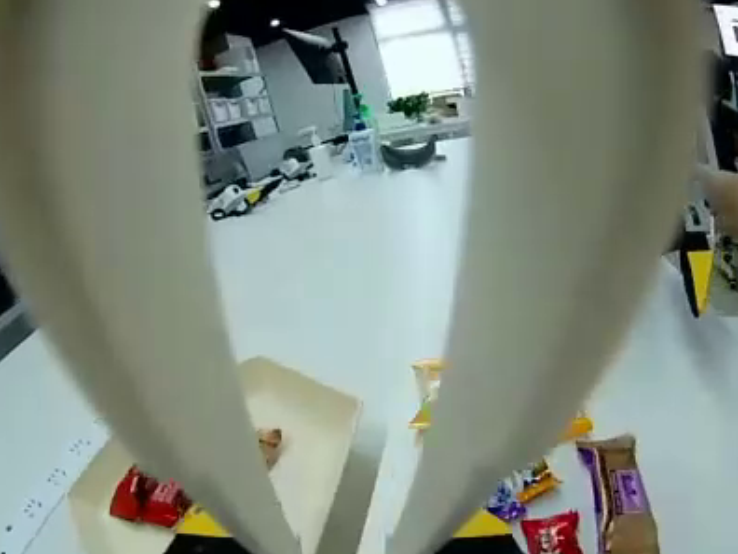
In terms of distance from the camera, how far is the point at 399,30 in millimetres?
4206

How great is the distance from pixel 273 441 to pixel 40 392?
430 millimetres

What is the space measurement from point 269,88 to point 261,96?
0.210 metres

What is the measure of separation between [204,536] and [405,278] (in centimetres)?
38.7

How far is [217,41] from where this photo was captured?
3734 mm

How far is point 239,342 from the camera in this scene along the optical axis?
0.394 meters

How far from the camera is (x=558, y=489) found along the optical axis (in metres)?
0.169

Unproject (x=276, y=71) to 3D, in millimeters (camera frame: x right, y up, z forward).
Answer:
(-1023, 2436, 4094)

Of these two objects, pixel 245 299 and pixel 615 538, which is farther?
pixel 245 299

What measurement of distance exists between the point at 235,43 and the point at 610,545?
5053 millimetres

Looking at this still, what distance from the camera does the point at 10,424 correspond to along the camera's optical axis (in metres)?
0.324

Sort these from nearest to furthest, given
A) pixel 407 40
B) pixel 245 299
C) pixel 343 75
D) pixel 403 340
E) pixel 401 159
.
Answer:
pixel 403 340, pixel 245 299, pixel 401 159, pixel 343 75, pixel 407 40

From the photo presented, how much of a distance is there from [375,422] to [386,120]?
11.371 feet

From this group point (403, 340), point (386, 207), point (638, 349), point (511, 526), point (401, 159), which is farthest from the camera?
point (401, 159)

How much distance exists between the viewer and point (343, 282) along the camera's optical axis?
474mm

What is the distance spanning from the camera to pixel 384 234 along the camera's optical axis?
2.000 ft

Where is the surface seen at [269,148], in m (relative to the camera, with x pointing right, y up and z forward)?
(-0.863, 1.162, 3.306)

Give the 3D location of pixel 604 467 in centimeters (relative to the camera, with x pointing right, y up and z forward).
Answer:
(12.3, -9.1, 15.7)

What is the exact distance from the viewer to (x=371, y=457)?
0.222 meters

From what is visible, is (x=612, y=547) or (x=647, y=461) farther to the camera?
(x=647, y=461)

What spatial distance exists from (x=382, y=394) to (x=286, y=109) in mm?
4496

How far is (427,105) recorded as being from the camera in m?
3.480
